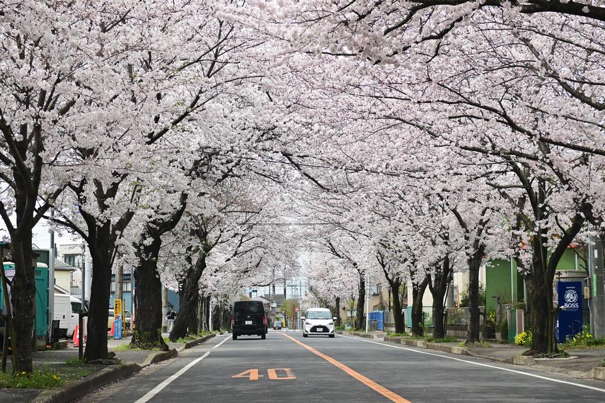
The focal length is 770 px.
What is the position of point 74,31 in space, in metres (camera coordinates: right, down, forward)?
(-3.34, -2.48, 11.25)

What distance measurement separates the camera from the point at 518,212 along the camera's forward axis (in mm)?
22406

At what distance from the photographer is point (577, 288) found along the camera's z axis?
90.0ft

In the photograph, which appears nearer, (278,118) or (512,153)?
(512,153)

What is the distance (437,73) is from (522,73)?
195cm

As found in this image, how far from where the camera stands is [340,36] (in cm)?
1012

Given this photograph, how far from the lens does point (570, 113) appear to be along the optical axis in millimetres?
16375

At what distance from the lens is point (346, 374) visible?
51.0ft

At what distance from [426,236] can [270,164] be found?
11.0m

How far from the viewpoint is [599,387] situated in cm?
1320

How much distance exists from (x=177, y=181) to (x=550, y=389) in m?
10.3

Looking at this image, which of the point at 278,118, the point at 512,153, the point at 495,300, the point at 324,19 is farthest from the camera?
the point at 495,300

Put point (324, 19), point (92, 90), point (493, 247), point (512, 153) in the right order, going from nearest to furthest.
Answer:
point (324, 19) < point (92, 90) < point (512, 153) < point (493, 247)

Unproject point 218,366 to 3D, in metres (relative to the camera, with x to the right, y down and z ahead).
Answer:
(-2.09, 4.09, 19.14)

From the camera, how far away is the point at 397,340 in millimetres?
40125

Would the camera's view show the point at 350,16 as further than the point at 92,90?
No

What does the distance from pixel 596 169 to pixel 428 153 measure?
4.81 m

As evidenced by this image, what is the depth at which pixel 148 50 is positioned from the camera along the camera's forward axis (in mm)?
14648

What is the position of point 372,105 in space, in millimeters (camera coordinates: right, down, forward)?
(1666, -2279, 18266)

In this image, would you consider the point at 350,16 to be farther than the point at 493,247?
No

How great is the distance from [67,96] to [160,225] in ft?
39.5

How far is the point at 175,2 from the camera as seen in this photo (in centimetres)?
1573

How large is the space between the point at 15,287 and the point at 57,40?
4.14 meters
